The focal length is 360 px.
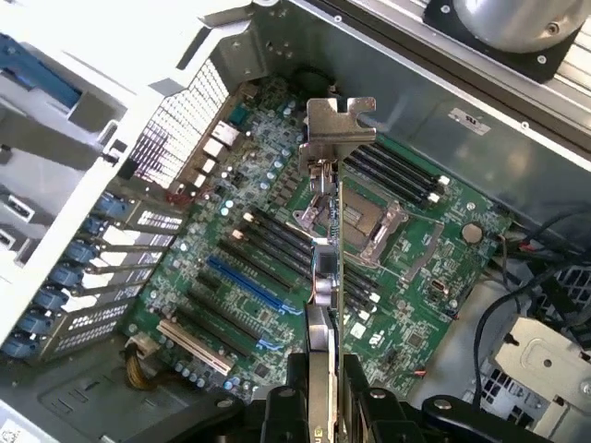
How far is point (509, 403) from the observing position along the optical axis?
308mm

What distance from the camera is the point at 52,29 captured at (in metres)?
0.439

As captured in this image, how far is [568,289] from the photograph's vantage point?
0.327 m

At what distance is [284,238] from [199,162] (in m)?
0.117

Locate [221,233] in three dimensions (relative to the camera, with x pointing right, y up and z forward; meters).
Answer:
(-0.077, -0.008, 0.381)

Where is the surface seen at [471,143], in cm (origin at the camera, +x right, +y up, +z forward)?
(14.1, 6.6, 28.9)

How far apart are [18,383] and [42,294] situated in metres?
0.062

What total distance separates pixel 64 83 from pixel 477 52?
438 millimetres

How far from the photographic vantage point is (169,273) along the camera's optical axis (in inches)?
15.03

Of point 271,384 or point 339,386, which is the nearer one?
point 339,386

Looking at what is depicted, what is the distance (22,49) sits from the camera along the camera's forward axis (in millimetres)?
303

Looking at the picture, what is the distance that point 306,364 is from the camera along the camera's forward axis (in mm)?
123

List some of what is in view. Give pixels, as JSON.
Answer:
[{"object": "gpu", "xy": [325, 268]}]

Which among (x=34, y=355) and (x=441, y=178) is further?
(x=441, y=178)

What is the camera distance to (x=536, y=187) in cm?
28.7

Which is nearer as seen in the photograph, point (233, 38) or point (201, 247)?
point (233, 38)

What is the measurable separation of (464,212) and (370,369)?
0.598 ft

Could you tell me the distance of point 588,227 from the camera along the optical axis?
0.978 ft
